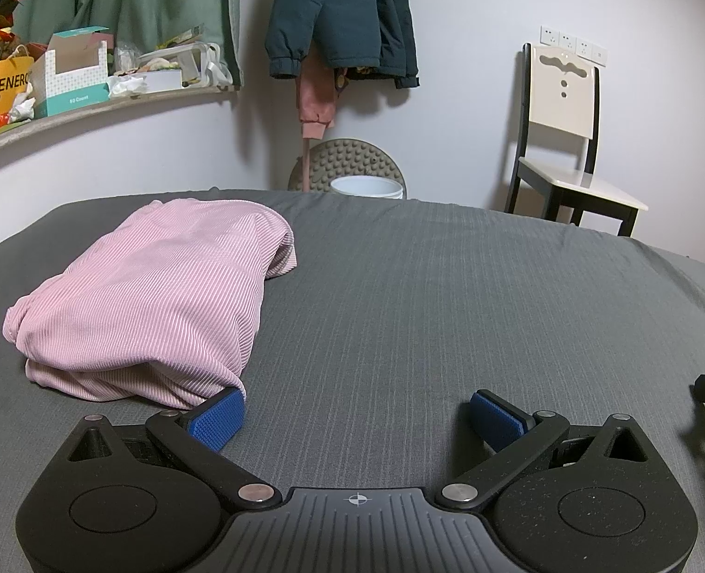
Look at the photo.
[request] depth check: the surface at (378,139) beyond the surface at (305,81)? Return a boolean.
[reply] True
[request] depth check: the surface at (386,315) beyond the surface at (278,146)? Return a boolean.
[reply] False
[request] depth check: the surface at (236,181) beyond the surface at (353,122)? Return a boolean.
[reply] False
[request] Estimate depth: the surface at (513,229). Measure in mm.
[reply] It's 318 mm away.
